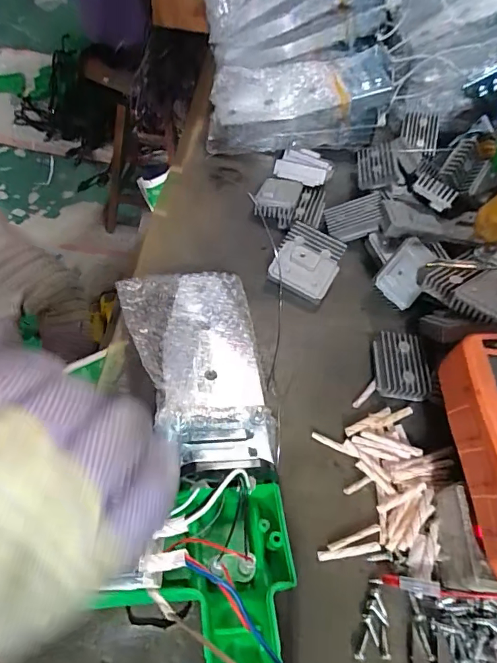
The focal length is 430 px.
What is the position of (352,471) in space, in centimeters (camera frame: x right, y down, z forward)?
(6.2, 8.8, 26.7)

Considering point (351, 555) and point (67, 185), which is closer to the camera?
point (351, 555)

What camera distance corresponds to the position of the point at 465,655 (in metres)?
0.212

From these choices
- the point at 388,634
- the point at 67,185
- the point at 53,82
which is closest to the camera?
the point at 388,634

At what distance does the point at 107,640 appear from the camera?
0.191 meters

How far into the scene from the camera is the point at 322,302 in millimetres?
333

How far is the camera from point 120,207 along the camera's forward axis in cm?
135.9

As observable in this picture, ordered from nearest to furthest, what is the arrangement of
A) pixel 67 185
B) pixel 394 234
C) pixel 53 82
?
pixel 394 234
pixel 67 185
pixel 53 82

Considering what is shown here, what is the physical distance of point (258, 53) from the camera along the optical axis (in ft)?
1.469

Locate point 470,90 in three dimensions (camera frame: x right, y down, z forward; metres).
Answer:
(0.207, -0.225, 0.462)

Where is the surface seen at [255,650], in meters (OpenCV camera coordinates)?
(0.003, 0.148, 0.187)

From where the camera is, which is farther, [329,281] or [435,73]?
[435,73]

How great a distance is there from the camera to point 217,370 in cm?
26.7

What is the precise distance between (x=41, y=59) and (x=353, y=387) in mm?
1950

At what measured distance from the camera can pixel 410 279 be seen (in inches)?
13.05

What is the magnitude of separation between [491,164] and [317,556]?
318 millimetres

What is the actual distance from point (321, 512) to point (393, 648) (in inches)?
2.82

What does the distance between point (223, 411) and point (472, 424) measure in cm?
13.0

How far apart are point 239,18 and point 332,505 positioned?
0.423m

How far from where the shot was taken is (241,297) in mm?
321

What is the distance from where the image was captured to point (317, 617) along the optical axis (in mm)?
215

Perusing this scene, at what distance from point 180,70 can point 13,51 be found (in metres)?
1.471

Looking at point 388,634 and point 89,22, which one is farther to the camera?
point 89,22
